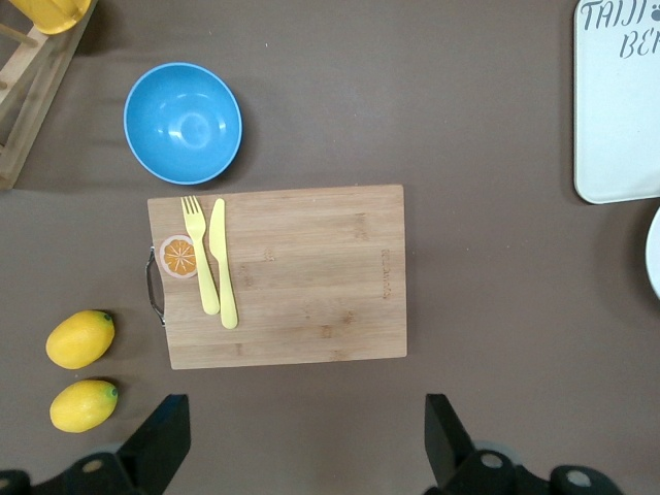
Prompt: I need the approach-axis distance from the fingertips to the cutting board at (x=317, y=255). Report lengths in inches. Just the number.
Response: 14.3

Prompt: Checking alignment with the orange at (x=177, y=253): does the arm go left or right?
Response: left

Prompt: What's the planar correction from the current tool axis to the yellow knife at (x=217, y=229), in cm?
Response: left 13.9 / up 6.0

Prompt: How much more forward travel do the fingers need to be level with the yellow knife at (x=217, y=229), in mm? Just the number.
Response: 355

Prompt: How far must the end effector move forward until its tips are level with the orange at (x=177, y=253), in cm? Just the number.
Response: 35.7

